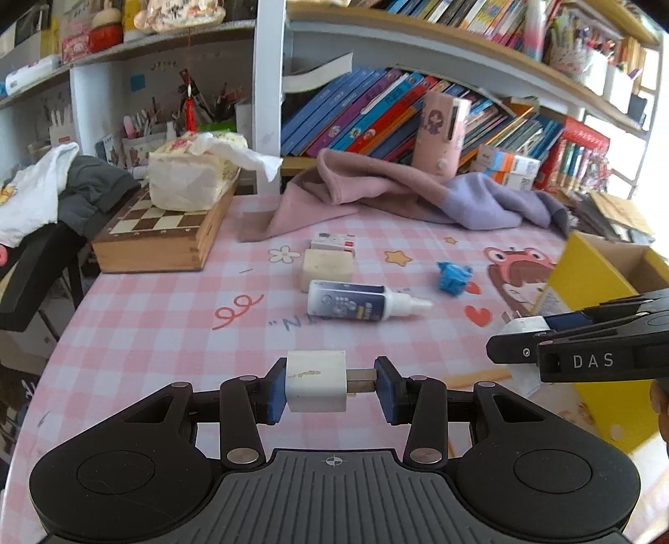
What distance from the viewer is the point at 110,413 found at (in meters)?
0.190

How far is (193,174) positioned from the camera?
1.021ft

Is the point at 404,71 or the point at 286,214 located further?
the point at 404,71

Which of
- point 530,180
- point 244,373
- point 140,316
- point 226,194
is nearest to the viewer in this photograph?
point 244,373

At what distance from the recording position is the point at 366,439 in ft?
0.680

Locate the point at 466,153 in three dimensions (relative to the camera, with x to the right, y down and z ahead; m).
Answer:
(0.269, -0.279, 0.562)

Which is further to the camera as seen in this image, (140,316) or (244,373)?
(140,316)

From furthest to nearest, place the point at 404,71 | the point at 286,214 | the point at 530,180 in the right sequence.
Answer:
the point at 530,180 > the point at 404,71 > the point at 286,214

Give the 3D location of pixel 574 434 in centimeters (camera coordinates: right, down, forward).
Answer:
(6.0, 3.6, 5.5)

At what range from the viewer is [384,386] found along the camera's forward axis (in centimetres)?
11.2

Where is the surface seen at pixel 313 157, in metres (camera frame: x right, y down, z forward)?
(-0.042, -0.250, 0.556)

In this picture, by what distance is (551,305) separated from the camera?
290 millimetres

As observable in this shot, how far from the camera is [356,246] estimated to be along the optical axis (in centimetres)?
40.4

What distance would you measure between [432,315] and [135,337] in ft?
0.985

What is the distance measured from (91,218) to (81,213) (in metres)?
0.022

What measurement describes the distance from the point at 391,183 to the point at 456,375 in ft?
0.991

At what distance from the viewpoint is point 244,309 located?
0.299 m

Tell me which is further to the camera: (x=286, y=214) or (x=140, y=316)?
(x=286, y=214)

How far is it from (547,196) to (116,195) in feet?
2.677

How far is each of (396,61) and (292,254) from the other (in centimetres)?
54.7

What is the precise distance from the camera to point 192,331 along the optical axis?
269 millimetres

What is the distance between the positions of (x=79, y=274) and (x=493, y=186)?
0.803 m

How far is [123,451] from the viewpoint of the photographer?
5.2cm
